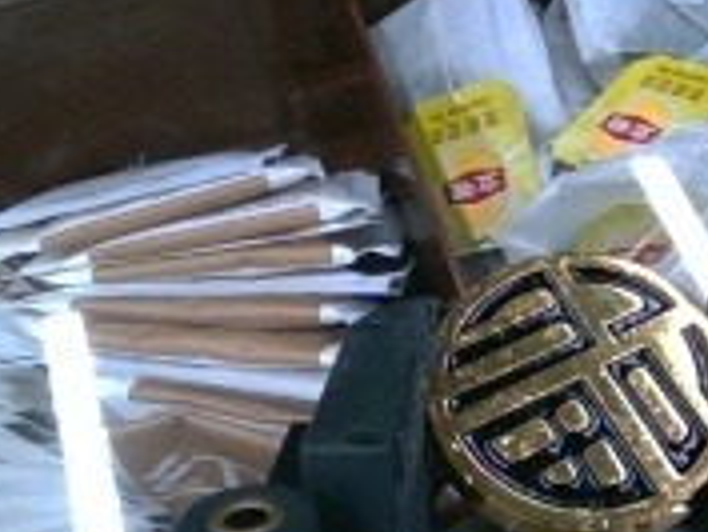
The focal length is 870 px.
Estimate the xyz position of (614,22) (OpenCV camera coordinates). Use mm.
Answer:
(55, -52, 179)

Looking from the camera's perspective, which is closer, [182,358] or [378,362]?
[378,362]

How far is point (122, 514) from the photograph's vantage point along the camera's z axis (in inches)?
4.97

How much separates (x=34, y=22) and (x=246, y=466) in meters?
0.109

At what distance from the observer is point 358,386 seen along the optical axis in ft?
0.270

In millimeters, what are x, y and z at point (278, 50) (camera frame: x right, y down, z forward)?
(-16, -49, 205)

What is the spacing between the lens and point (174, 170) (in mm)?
185

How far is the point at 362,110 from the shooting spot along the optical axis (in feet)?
0.682

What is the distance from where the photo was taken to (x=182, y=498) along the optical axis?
0.126 meters

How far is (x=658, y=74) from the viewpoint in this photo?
0.169m

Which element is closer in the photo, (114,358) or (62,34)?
(114,358)

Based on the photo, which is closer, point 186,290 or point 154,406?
point 154,406

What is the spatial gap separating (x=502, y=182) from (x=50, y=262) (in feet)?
0.282

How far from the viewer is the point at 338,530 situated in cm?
7.2

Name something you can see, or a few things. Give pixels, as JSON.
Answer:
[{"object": "clear lid", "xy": [10, 46]}]

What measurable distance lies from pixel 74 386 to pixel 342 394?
0.073m

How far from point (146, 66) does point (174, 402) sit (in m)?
0.094

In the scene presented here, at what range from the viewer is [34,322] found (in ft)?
0.516
